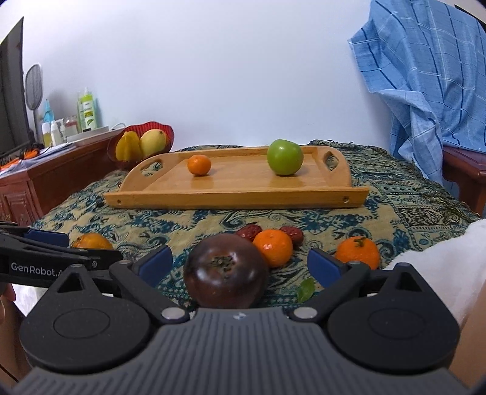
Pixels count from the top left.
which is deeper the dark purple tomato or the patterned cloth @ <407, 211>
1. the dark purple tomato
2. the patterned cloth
2. the patterned cloth
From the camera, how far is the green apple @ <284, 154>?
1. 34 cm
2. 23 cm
1. 34 cm
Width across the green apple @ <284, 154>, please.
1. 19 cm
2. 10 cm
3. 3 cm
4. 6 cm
4. 6 cm
